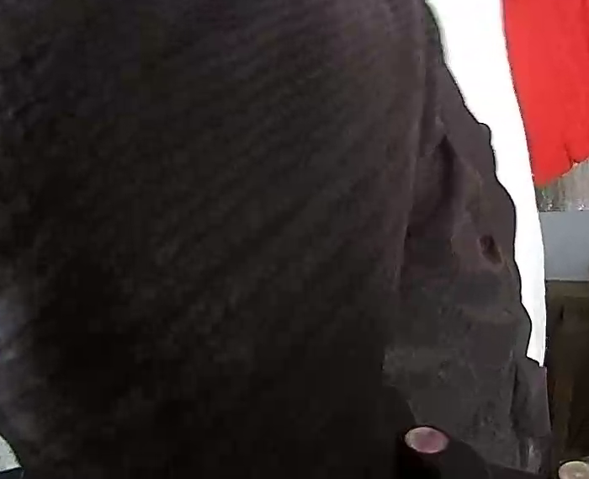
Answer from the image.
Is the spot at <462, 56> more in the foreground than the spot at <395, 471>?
nope
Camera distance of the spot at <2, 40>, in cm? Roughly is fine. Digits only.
6
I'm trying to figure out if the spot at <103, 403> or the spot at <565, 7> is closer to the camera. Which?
spot at <103, 403>
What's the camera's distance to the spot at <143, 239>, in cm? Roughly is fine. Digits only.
8
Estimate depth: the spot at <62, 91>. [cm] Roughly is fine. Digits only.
7
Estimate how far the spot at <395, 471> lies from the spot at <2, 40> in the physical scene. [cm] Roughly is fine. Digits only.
10
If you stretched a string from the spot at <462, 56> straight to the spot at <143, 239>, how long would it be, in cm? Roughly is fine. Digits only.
43
